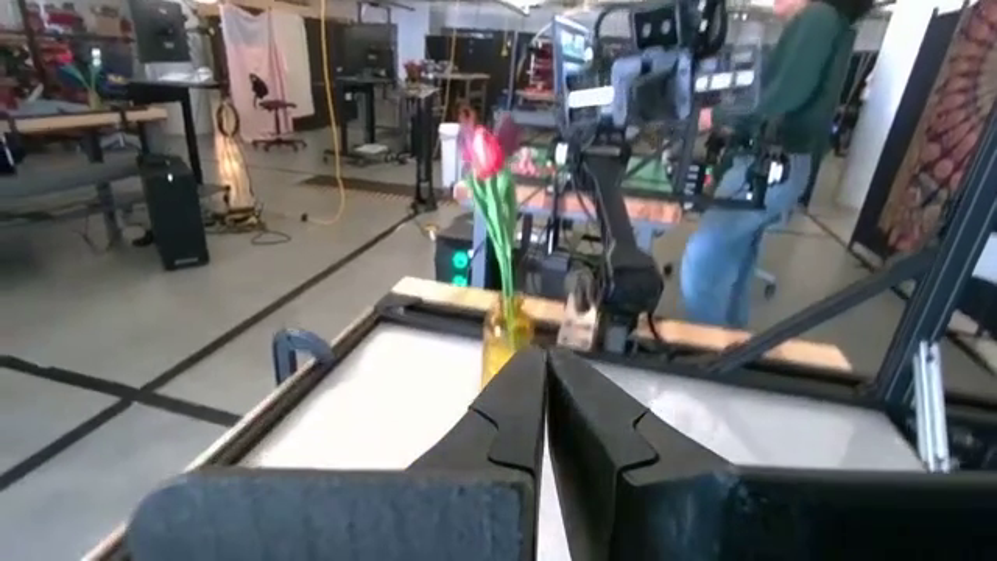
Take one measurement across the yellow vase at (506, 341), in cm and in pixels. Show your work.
Real size ≈ 5.9 cm
Opposite edges: (483, 341), (529, 342)
Apparent size = √((529 − 483)² + (342 − 341)²) = 46 px
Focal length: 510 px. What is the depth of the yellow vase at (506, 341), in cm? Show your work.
Distance from the camera = focal length × real size ÷ apparent size = 510 × 5.9 ÷ 46 = 65.4 cm
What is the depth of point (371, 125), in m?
5.465
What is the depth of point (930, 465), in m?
0.568
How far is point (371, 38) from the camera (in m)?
5.145
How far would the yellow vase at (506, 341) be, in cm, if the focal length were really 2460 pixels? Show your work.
Distance from the camera = focal length × real size ÷ apparent size = 2460 × 5.9 ÷ 46 = 315.5 cm
